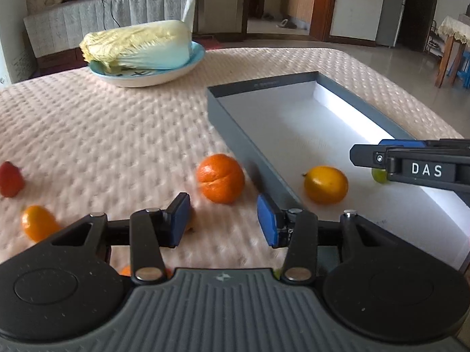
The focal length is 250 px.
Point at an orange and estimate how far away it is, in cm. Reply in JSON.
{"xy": [220, 175], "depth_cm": 19.4}
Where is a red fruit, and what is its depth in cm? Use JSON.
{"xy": [9, 181], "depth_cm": 18.0}
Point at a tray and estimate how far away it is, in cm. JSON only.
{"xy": [284, 127], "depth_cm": 29.5}
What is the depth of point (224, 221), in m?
0.20
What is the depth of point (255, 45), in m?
2.17
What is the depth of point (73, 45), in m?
1.43
